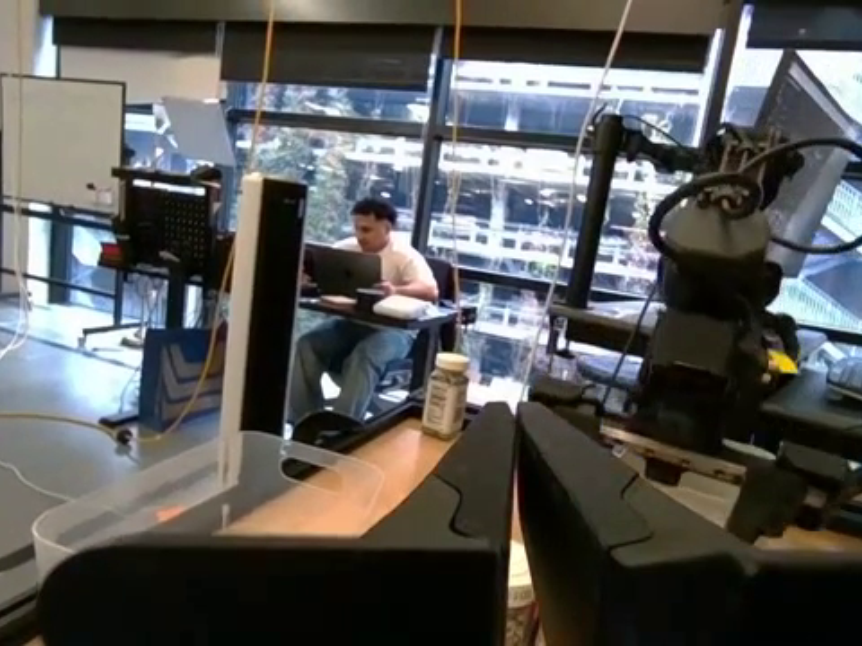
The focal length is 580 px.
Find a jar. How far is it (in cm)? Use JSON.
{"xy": [444, 411], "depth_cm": 75.5}
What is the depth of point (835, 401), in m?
1.021
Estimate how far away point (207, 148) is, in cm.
330.4
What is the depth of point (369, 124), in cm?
354.5
